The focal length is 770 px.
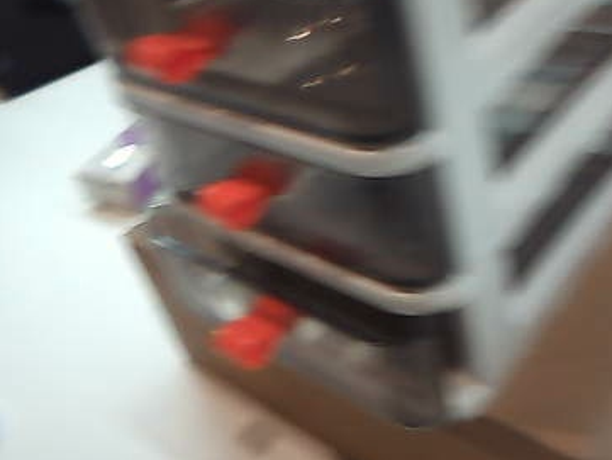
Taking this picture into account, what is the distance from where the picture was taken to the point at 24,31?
0.86m

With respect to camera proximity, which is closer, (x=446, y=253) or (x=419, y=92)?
(x=419, y=92)

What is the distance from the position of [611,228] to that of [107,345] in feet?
0.97

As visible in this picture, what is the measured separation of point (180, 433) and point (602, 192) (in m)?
0.24

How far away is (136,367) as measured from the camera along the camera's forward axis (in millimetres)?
440

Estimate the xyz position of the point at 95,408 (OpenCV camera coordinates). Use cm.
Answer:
(-11.3, 9.6, 42.3)

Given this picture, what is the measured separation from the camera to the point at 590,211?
285mm

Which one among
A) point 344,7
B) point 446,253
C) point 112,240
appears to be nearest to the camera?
point 344,7

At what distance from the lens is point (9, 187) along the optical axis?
0.64 m

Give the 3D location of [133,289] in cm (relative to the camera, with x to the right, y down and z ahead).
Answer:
(-11.0, 3.8, 49.6)

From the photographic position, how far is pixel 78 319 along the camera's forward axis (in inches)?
19.13

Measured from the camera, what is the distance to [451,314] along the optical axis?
0.761 ft

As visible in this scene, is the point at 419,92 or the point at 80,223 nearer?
the point at 419,92

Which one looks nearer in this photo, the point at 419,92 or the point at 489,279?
the point at 419,92

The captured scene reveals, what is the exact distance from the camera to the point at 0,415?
0.44 meters

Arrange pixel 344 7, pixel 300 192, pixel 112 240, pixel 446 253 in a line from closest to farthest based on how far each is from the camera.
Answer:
pixel 344 7
pixel 446 253
pixel 300 192
pixel 112 240

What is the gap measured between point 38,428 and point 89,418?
2.9cm

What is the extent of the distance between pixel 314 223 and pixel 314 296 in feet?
0.09

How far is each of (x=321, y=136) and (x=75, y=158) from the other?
489mm

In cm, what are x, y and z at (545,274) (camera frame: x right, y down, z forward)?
(8.3, 1.5, 26.6)

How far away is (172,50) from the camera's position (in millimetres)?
211

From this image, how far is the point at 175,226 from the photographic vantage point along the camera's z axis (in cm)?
30.4
